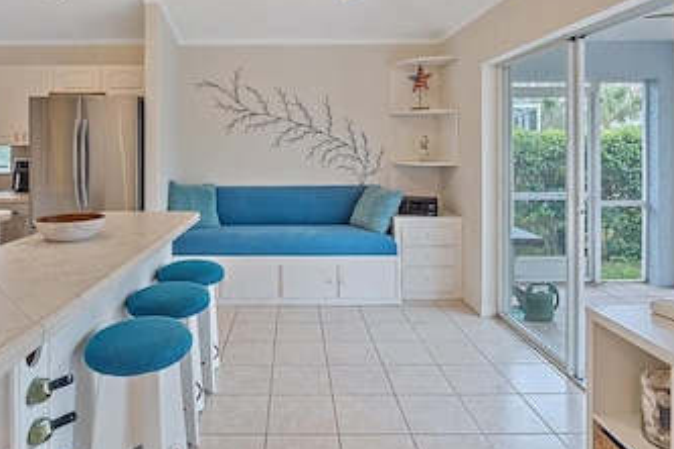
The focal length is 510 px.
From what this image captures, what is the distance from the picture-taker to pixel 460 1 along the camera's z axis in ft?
12.8

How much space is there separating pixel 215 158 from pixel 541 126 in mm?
3149

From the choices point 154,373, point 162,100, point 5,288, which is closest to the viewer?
point 5,288

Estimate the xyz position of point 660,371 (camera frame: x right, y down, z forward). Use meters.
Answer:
(1.09, 0.48, 1.90)

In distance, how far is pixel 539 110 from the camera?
11.6 ft

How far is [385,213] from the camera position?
4.74 metres

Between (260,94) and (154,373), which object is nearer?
(154,373)

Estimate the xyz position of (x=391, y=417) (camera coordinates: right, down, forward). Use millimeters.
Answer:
(261, 961, 2770)

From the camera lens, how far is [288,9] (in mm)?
4379

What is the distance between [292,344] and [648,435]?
2281 millimetres

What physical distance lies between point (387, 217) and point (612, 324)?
2918 millimetres

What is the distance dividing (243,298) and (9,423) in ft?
10.5

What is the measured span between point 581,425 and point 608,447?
32.3 inches

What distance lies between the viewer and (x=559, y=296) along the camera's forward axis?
148 inches

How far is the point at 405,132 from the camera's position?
529 cm

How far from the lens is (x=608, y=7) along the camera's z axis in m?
2.39

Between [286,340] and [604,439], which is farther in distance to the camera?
[286,340]

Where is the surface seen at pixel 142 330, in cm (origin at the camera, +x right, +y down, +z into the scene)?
(-71, 37, 184)

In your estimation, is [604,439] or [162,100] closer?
[604,439]

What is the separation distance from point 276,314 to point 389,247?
1.14m

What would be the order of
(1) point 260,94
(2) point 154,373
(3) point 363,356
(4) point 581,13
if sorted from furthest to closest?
1. (1) point 260,94
2. (3) point 363,356
3. (4) point 581,13
4. (2) point 154,373

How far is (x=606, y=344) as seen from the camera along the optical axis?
2025 mm

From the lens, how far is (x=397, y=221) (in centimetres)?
464
